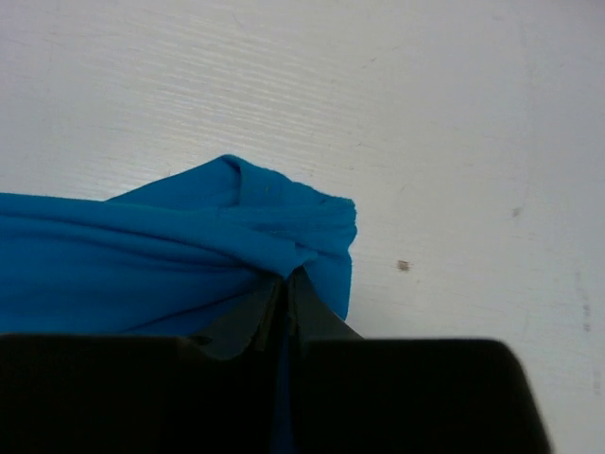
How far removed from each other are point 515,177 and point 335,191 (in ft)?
0.343

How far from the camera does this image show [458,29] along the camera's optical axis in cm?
20.5

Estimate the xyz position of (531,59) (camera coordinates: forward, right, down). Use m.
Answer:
(0.213, 0.134, -0.101)

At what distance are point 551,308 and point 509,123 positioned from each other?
10.4cm

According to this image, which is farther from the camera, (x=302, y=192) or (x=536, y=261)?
(x=536, y=261)

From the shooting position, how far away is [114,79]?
0.165 metres

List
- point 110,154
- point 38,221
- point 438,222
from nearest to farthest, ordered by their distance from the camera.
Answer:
point 38,221
point 110,154
point 438,222

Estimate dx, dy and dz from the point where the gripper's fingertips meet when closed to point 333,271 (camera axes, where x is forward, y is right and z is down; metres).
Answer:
(0.016, 0.020, 0.001)

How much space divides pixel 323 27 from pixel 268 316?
0.524 ft

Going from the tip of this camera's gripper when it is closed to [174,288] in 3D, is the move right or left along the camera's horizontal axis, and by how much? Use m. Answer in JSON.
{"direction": "left", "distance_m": 0.045}

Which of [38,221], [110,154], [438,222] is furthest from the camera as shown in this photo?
[438,222]

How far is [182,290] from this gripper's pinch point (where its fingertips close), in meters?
0.043

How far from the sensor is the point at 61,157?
157mm

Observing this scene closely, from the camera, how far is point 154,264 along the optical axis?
147 millimetres

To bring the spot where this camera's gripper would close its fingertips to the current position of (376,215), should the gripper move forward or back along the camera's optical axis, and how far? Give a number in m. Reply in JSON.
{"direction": "forward", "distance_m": 0.033}

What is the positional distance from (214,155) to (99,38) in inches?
2.88

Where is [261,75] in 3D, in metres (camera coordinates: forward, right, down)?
(0.179, -0.020, -0.076)

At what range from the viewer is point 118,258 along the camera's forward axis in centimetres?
14.4

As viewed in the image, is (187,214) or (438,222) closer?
(187,214)

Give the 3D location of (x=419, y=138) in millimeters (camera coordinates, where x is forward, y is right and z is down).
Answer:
(192, 61, -49)

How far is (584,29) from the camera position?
224 millimetres

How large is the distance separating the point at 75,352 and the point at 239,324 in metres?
0.054

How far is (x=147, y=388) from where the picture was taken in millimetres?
31

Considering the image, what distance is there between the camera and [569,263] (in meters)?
0.203

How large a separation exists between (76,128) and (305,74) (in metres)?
0.108

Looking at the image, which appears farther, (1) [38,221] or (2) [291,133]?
(2) [291,133]

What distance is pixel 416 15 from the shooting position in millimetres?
201
